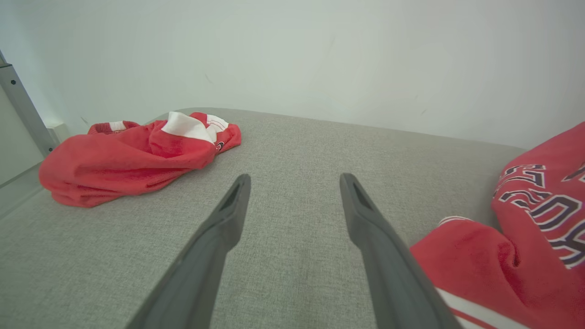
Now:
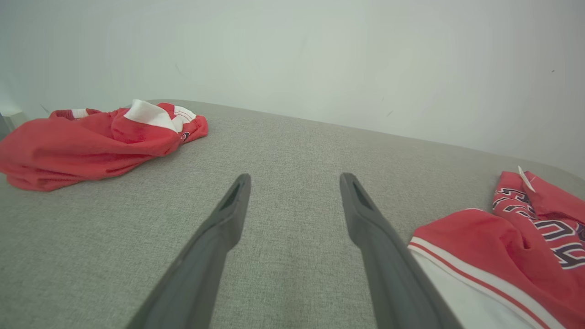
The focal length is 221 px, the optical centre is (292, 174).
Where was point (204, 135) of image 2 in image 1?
[238, 144]
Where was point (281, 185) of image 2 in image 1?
[322, 197]
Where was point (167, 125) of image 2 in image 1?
[203, 137]
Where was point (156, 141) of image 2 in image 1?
[193, 154]
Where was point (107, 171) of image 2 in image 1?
[146, 186]
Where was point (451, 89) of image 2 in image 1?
[495, 83]
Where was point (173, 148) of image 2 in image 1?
[210, 159]
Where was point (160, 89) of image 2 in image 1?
[189, 97]
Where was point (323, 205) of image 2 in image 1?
hidden
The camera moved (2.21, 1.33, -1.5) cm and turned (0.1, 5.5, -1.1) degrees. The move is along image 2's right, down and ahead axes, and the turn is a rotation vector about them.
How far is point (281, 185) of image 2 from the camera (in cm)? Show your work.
Same point in image 1: (322, 197)
Lens distortion: small
Corrected for the turn = (322, 197) rotated by (-0.1, -5.5, 1.1) degrees = (300, 198)
Disparity in x = 300 - 281 = 19 px
Pixels from centre = 300 - 292 = 8 px
Depth = (focal length * move right - pixels from centre * move ahead) / disparity = (221 * 2.21 - 8 * (-1.5)) / 19 = (488.41 - (-12)) / 19 = 500.41 / 19 = 26.3 cm
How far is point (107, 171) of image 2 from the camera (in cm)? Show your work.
Same point in image 1: (146, 186)
Lens distortion: too large to triangulate
Depth by eye ~ 22.8 cm
